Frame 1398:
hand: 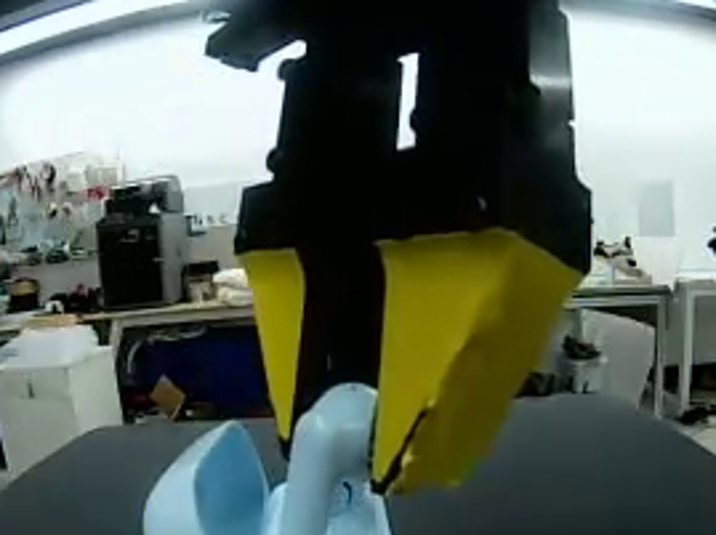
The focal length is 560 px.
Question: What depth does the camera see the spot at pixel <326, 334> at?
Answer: It's 0.09 m away.

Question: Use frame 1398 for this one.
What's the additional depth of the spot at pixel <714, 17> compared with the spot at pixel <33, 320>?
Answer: Depth difference is 0.56 m.

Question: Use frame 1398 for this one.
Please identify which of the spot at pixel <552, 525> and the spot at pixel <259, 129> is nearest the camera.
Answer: Pretty sure it's the spot at pixel <552, 525>.

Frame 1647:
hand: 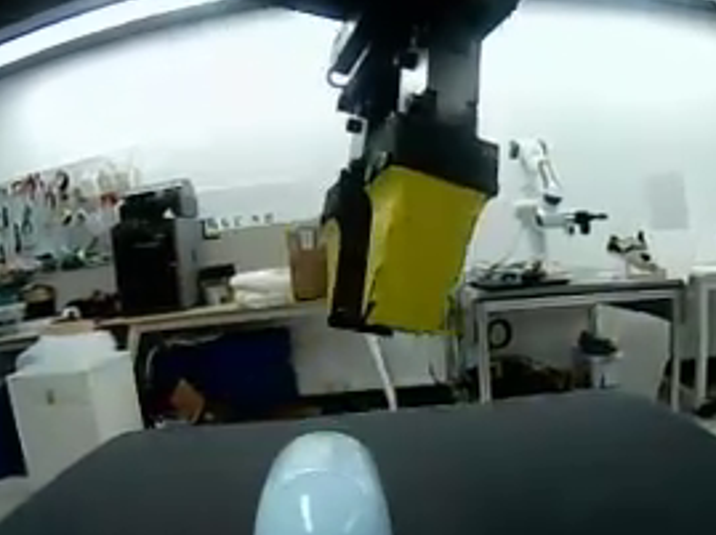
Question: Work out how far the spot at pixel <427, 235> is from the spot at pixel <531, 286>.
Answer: I get 2.25 m.

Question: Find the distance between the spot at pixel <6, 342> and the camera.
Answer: Depth: 2.62 m.

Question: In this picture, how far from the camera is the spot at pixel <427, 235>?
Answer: About 0.13 m from the camera.

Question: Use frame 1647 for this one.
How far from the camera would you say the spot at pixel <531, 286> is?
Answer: The camera is 2.27 m from the spot at pixel <531, 286>.

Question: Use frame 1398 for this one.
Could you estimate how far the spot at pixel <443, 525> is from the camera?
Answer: I'd say 0.37 m.

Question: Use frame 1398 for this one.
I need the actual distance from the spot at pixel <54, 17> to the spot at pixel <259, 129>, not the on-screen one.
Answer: Best guess: 1.39 m.

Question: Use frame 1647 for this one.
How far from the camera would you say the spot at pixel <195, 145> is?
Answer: 3.16 m from the camera.

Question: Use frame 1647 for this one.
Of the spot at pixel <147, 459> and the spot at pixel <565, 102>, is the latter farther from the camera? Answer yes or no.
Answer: yes

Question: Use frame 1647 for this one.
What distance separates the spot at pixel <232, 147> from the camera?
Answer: That's 3.14 m.

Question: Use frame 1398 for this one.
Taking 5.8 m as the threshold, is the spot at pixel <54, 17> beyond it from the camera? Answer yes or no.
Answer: no

